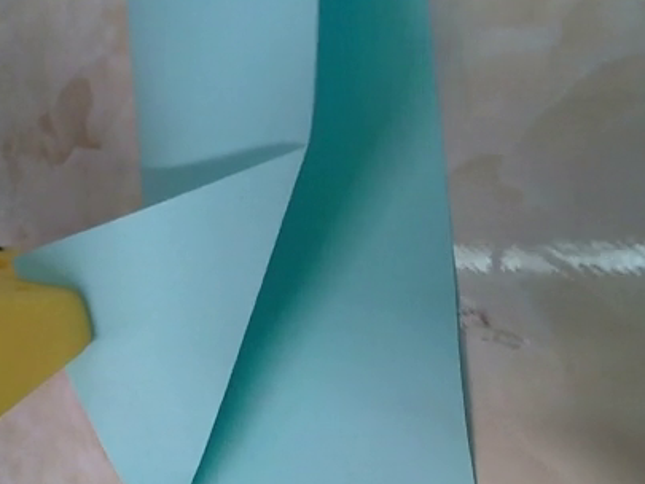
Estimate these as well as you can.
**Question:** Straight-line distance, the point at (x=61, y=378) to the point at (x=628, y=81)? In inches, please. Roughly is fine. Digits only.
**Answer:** 8

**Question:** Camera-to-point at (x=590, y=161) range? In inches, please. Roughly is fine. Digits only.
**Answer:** 4

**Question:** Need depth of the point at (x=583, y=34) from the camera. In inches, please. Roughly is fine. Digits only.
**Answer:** 4

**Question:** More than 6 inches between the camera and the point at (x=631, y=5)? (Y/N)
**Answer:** N.

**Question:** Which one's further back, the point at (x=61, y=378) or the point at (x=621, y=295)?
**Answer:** point at (x=61, y=378)

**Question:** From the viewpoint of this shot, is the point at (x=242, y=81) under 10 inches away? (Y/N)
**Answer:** Y.

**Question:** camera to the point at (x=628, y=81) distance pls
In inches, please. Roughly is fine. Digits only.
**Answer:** 4

